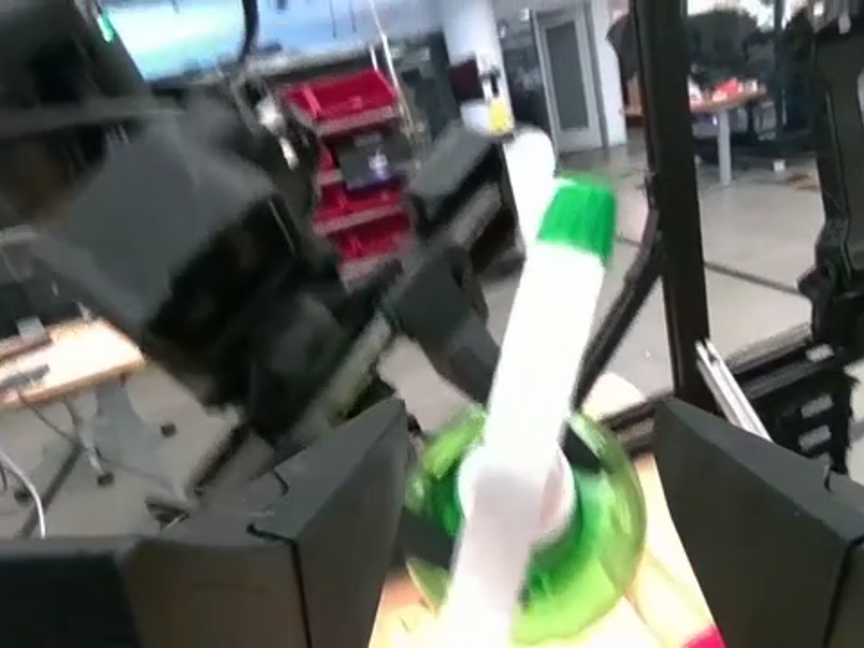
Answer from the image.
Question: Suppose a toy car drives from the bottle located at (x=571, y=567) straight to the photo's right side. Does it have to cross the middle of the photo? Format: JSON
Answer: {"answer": "no"}

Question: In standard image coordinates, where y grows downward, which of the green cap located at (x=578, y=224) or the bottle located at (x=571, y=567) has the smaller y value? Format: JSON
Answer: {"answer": "the green cap"}

